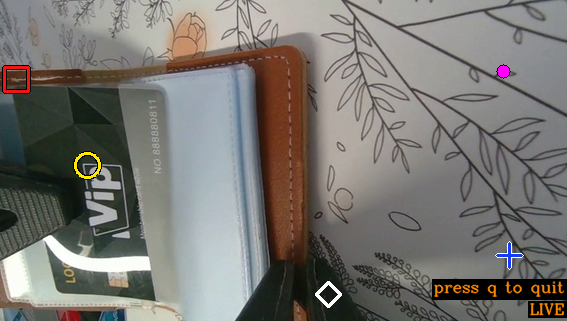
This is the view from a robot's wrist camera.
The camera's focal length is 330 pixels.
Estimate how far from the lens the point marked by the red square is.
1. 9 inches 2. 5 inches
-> 2
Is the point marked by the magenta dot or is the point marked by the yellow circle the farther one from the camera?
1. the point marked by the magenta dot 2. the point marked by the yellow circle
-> 2
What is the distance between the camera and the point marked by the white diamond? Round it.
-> 3 inches
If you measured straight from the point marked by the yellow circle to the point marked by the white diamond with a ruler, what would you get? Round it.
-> 4 inches
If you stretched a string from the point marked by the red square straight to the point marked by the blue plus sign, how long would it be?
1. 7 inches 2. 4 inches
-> 1
